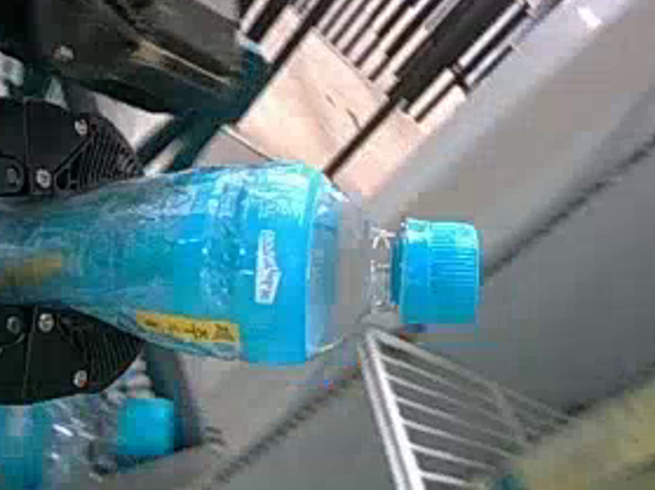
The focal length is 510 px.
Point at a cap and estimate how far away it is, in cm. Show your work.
Location: (435, 259)
Endpoints: (433, 321), (439, 223)
Apparent size = sqrt((439 - 433)^2 + (321 - 223)^2) = 98 px
Real size ≈ 2.8 cm
Depth = focal length * real size / apparent size = 510 * 2.8 / 98 = 14.6 cm
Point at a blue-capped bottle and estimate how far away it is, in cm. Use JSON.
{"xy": [231, 261], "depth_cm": 12.8}
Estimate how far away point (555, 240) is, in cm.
35.3
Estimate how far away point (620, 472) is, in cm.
25.1
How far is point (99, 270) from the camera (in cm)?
14.1
